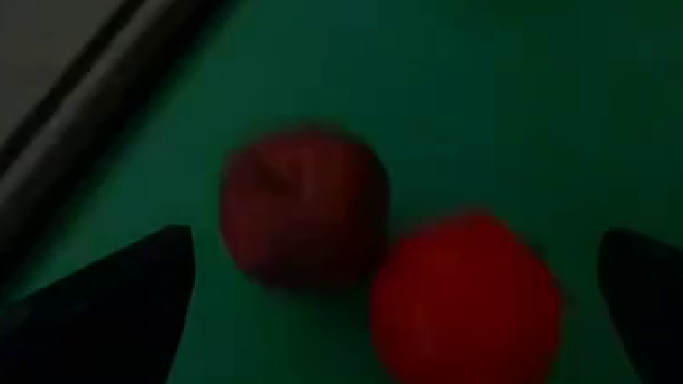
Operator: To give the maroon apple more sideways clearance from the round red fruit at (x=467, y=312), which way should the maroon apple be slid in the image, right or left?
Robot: left
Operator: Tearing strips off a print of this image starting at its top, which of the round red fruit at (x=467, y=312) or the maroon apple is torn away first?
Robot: the maroon apple
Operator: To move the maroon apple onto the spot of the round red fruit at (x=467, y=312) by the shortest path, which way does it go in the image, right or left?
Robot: right
